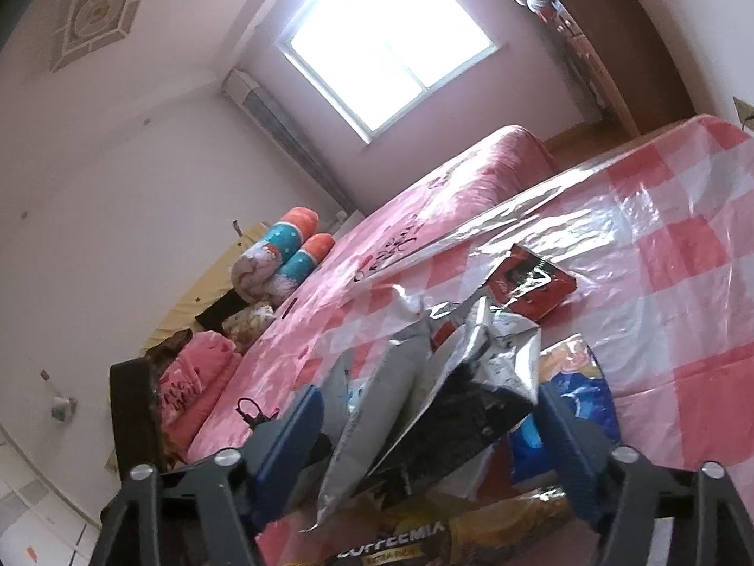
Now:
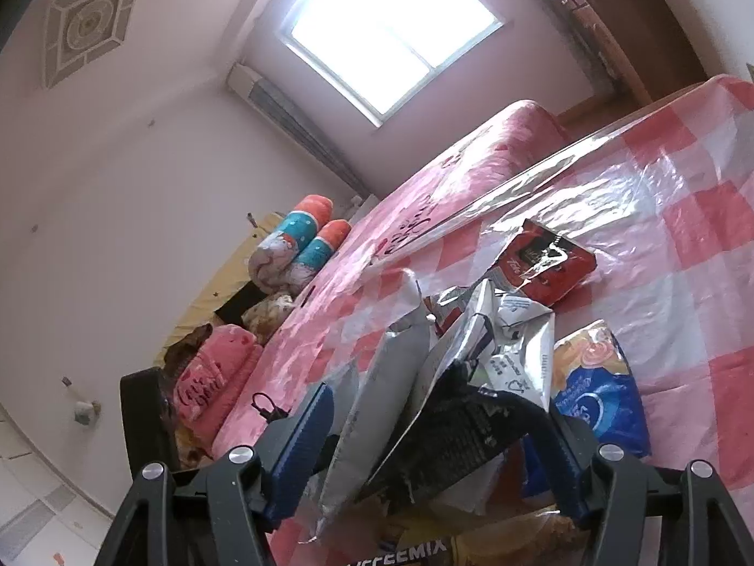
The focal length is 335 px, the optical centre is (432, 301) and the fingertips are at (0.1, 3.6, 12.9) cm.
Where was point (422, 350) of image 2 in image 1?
[421, 358]
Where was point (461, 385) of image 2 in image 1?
[468, 381]
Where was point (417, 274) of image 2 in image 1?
[407, 290]
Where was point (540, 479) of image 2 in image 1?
[527, 469]
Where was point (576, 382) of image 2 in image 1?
[556, 385]
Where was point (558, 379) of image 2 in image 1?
[541, 382]
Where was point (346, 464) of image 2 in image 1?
[349, 457]
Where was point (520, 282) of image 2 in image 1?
[507, 300]
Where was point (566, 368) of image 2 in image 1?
[547, 374]
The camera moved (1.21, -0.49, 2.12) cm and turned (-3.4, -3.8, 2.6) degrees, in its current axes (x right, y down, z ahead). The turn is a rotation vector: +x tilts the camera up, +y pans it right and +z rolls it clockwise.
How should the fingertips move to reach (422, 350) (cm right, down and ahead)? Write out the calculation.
Same point in image 1: (421, 358)
Lens distortion: small
Corrected for the turn = (421, 358) rotated by (3.4, 3.8, -2.6) degrees = (445, 338)
Shift in x = 445 − 422 = 23 px
Pixels from centre = 445 − 432 = 13 px
Depth = (focal length × move right − pixels from centre × move ahead) / shift = (335 × 1.21 − 13 × 2.12) / 23 = (405.35 − 27.56) / 23 = 377.79 / 23 = 16.4 cm
Right of the camera = (x − centre x) × depth / focal length = (422 − 432) × 16.4 / 335 = -0.5 cm
Down from the camera = (y − centre y) × depth / focal length = (350 − 301) × 16.4 / 335 = 2.4 cm
Offset = (right, down, depth) − fingertips = (-0.5, 2.4, 16.4) − (0.1, 3.6, 12.9) = (-0.6, -1.2, 3.5) cm
Between the fingers? no
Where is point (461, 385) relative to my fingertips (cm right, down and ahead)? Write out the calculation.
Same point in image 1: (468, 381)
Lens distortion: small
Corrected for the turn = (468, 381) rotated by (3.4, 3.8, -2.6) degrees = (493, 359)
Shift in x = 493 − 461 = 32 px
Pixels from centre = 493 − 432 = 61 px
Depth = (focal length × move right − pixels from centre × move ahead) / shift = (335 × 1.21 − 61 × 2.12) / 32 = (405.35 − 129.32) / 32 = 276.03 / 32 = 8.6 cm
Right of the camera = (x − centre x) × depth / focal length = (461 − 432) × 8.6 / 335 = 0.7 cm
Down from the camera = (y − centre y) × depth / focal length = (385 − 301) × 8.6 / 335 = 2.2 cm
Offset = (right, down, depth) − fingertips = (0.7, 2.2, 8.6) − (0.1, 3.6, 12.9) = (0.6, -1.4, -4.3) cm
Between the fingers? no
